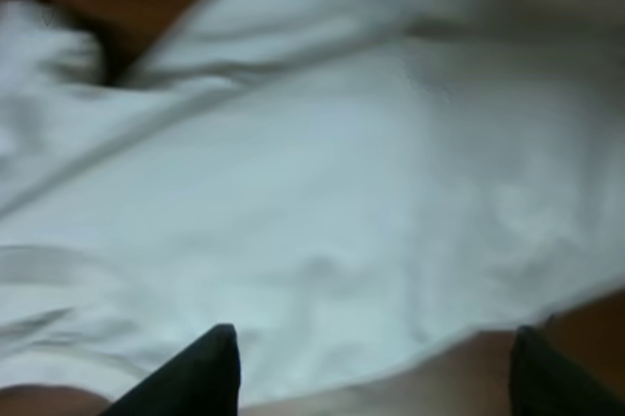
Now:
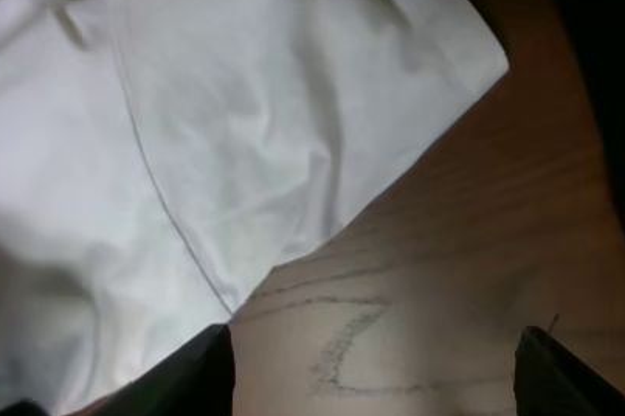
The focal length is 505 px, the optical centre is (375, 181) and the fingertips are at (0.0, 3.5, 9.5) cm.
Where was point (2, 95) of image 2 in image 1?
[320, 98]
